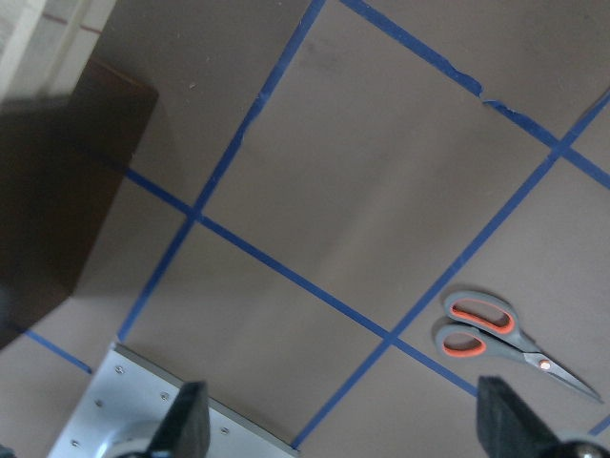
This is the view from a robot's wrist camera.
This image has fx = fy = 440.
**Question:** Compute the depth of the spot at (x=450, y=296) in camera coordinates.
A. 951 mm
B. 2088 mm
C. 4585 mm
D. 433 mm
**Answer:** D

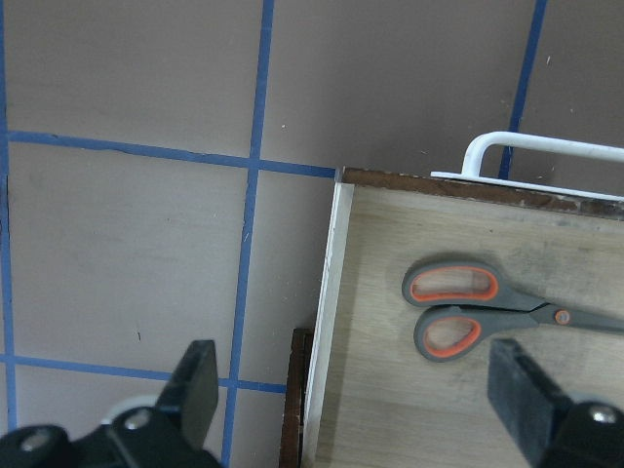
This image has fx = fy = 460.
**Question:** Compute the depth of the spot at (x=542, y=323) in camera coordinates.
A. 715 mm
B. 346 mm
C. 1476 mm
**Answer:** B

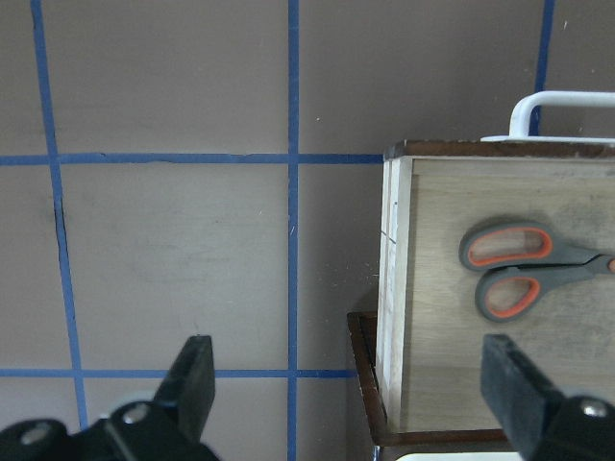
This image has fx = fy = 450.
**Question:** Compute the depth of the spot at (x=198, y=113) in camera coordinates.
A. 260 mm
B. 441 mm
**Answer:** B

